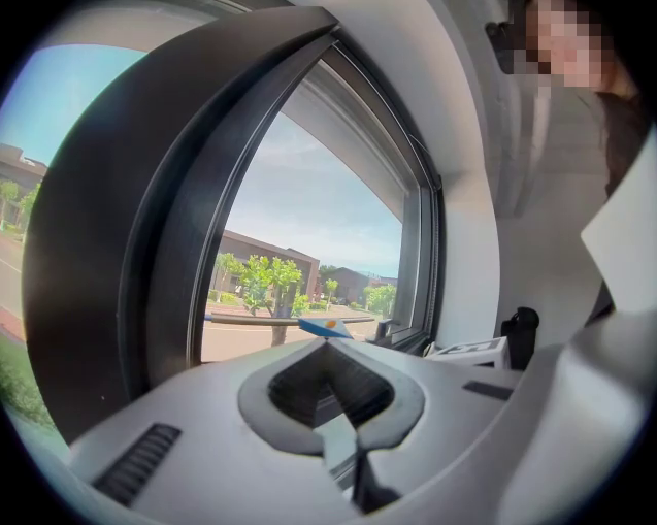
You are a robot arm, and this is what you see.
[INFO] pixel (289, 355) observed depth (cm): 7.7
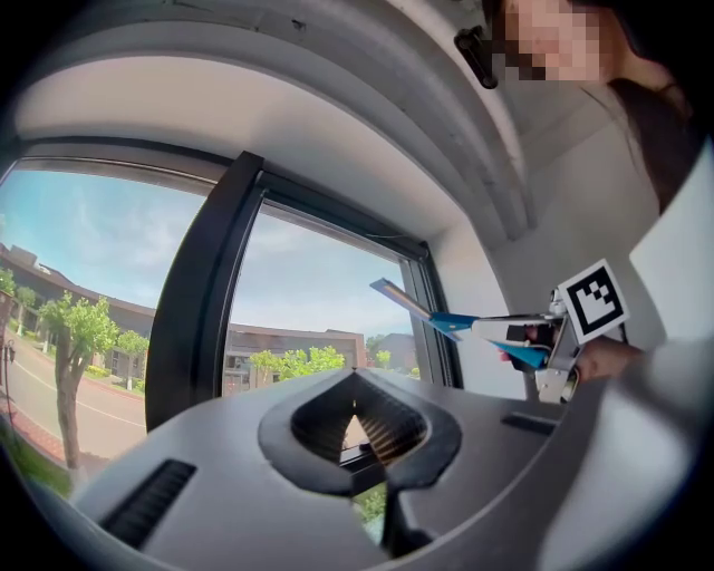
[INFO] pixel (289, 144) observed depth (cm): 39.5
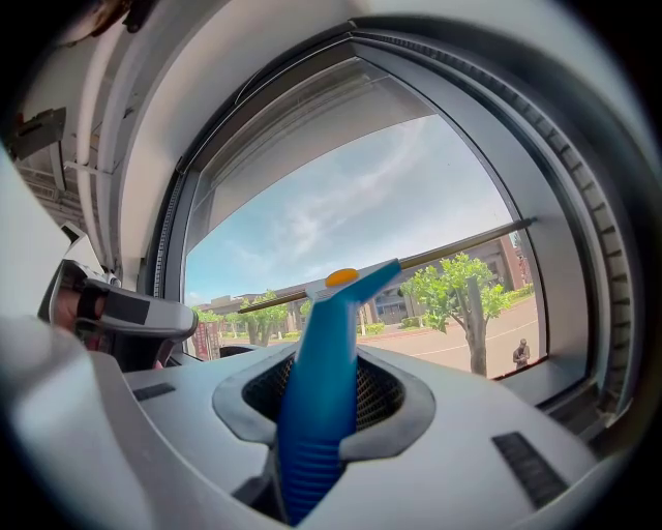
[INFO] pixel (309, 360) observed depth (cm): 7.7
